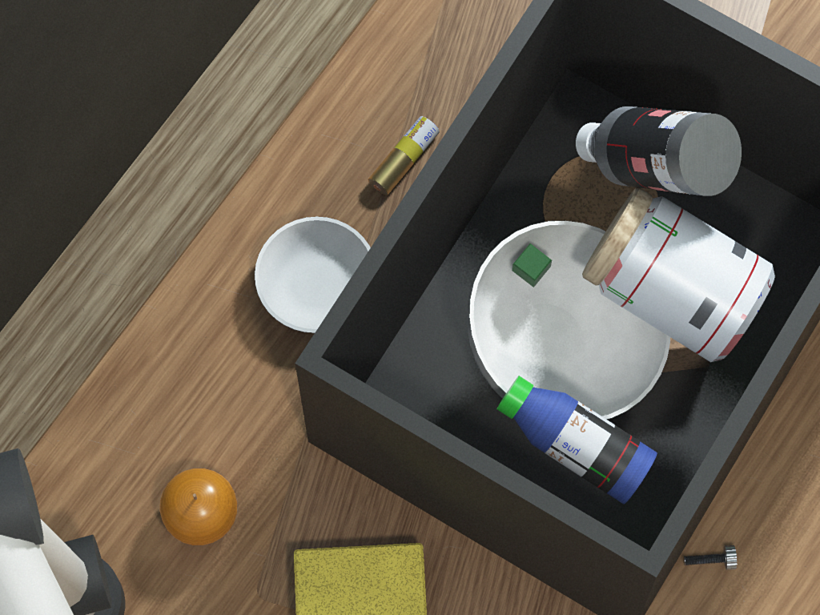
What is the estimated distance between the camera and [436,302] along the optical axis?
2.10 m

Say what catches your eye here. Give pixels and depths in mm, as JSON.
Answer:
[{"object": "battery", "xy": [403, 155], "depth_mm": 2123}, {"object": "bowl", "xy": [560, 325], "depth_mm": 2019}]

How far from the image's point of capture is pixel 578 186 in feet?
6.98

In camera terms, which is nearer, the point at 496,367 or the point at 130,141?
the point at 496,367

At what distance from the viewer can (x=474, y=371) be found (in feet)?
6.84

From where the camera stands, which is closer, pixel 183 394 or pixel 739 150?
pixel 739 150

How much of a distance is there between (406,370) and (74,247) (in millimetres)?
813

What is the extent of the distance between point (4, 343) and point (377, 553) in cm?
88.4

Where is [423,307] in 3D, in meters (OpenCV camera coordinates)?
(0.011, 0.000, 2.101)

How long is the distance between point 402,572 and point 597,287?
0.27m

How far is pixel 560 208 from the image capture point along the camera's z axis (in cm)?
212.3

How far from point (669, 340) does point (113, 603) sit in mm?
473

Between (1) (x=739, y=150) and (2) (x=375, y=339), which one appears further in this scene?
(2) (x=375, y=339)

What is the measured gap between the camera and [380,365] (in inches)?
82.14

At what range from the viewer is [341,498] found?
6.745 feet

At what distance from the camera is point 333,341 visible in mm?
1873

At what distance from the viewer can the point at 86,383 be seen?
6.846 feet

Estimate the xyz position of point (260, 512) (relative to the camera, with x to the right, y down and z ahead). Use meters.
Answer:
(-0.119, 0.163, 2.053)
